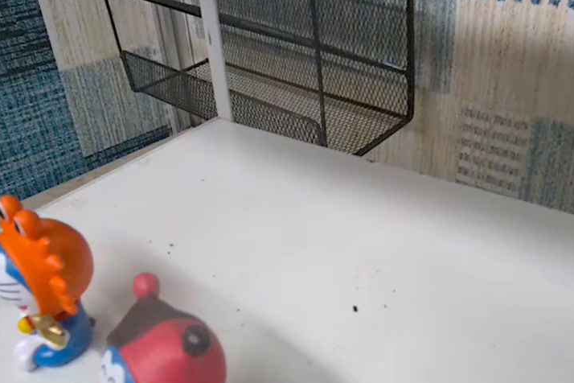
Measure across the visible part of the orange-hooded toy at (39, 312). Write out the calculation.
Physical size ≈ 4.7 cm
Edge pixels: (39, 216), (39, 366)
Size in pixels = 366 − 216 = 150 px
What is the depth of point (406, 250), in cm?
21.3
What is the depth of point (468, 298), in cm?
18.8
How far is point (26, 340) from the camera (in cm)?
17.4
